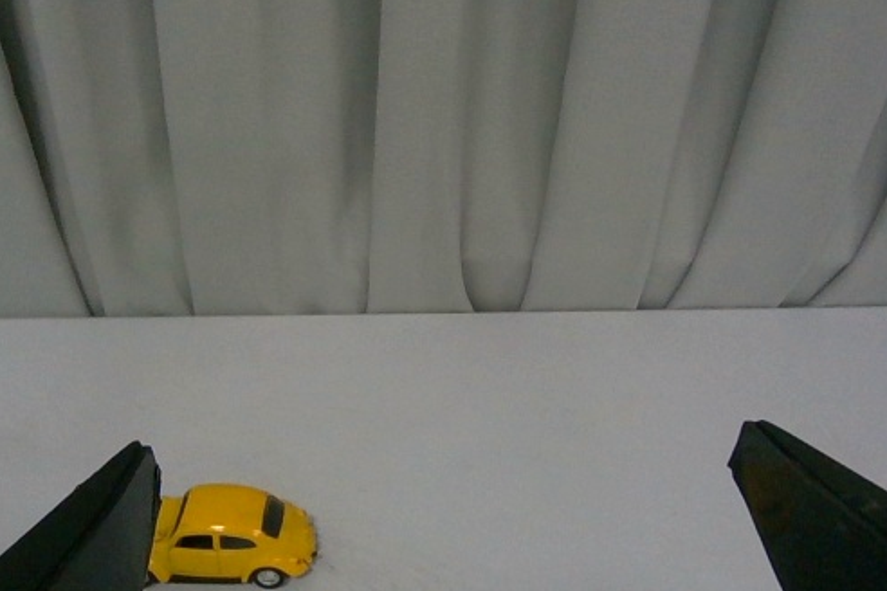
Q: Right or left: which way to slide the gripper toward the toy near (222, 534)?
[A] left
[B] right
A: A
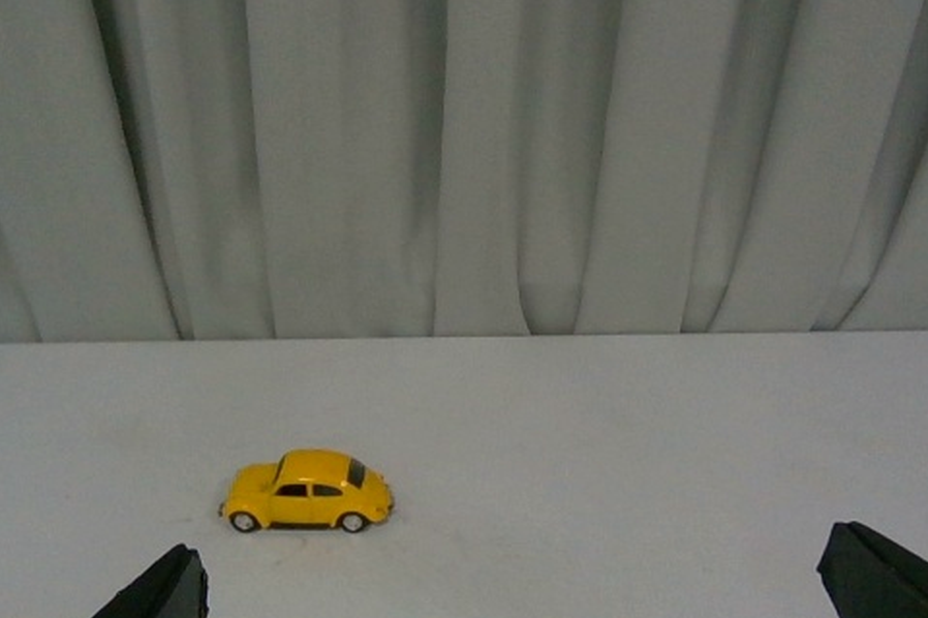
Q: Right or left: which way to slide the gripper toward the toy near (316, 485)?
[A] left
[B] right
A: A
